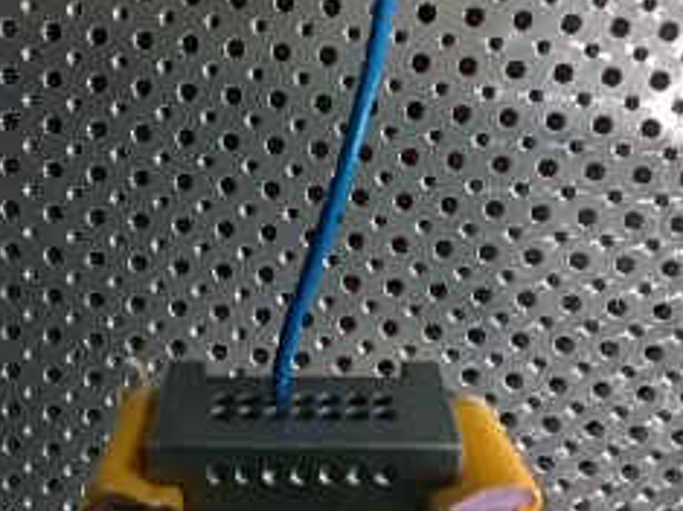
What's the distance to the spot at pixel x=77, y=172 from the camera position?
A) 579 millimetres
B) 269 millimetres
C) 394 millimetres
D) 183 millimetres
C)
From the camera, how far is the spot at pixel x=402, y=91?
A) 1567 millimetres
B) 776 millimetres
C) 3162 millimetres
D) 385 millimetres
D)
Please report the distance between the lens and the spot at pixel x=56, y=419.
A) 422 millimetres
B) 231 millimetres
A)
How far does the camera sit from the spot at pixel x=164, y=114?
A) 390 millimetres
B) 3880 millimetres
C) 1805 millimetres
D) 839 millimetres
A)
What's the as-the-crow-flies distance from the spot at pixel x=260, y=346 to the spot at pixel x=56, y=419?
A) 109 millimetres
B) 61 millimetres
A)
